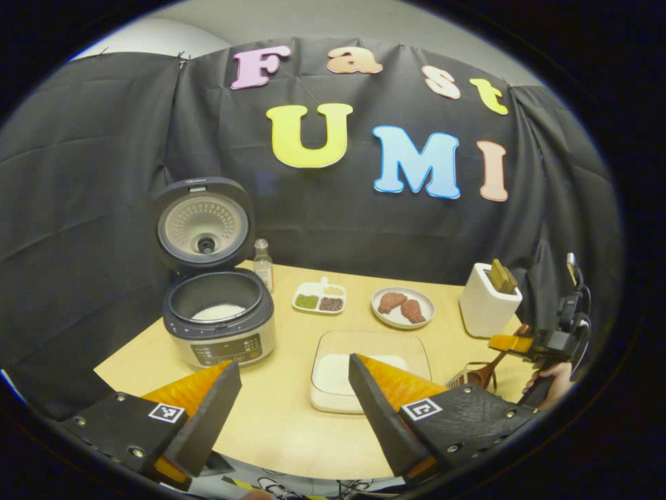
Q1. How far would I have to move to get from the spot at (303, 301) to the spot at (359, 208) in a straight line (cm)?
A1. 47.3 cm

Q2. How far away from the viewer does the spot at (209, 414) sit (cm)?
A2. 6.7 cm

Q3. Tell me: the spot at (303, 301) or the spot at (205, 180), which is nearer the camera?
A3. the spot at (205, 180)

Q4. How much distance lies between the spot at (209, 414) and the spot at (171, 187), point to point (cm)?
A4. 44.3 cm

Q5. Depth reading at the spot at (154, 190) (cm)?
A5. 75.9 cm

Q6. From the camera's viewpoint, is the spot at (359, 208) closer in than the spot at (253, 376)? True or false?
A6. false

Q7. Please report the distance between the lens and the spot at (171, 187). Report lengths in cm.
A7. 33.7 cm

